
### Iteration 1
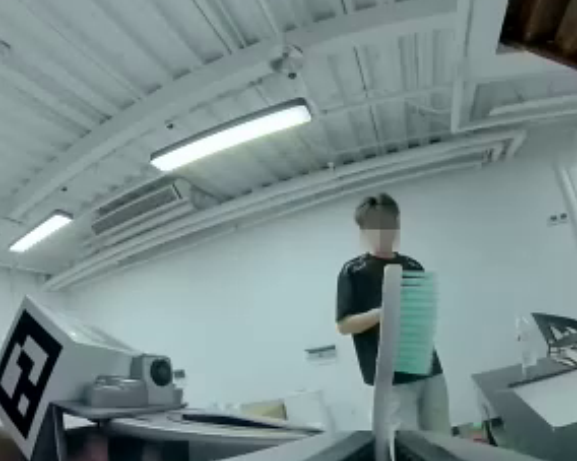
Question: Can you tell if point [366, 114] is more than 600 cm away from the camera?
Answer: No.

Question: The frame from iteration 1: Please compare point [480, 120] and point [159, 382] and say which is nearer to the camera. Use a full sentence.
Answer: Of point [480, 120] and point [159, 382], nearest the camera position is point [159, 382].


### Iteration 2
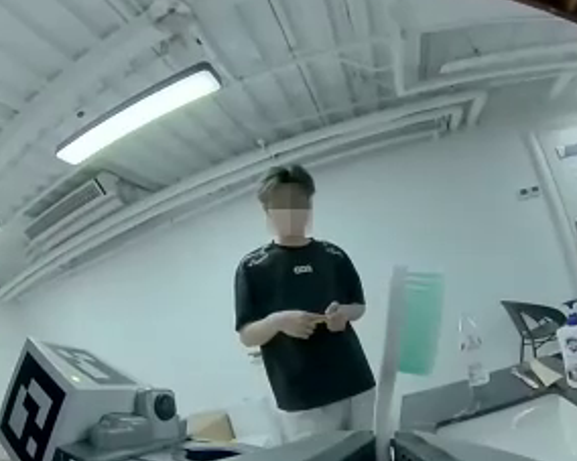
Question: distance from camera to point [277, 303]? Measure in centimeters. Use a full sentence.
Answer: The distance from the camera to point [277, 303] comes out to 116.8 cm.

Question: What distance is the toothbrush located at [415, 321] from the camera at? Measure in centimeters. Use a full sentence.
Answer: The toothbrush located at [415, 321] appears at a camera distance of 9.7 cm.

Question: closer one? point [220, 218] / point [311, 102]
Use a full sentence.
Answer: In the depth comparison of point [220, 218] and point [311, 102], the closer one is point [311, 102].

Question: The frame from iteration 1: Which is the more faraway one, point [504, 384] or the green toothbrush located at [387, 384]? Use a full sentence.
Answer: From the camera's viewpoint, the farther of point [504, 384] and the green toothbrush located at [387, 384] is point [504, 384].

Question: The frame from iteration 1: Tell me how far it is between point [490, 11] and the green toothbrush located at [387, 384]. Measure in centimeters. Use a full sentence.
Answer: distance from point [490, 11] to the green toothbrush located at [387, 384] is roughly 206.0 cm

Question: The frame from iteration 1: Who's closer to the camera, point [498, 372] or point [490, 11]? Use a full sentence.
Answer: Between point [490, 11] and point [498, 372], the nearer to the camera turns out to be point [498, 372].

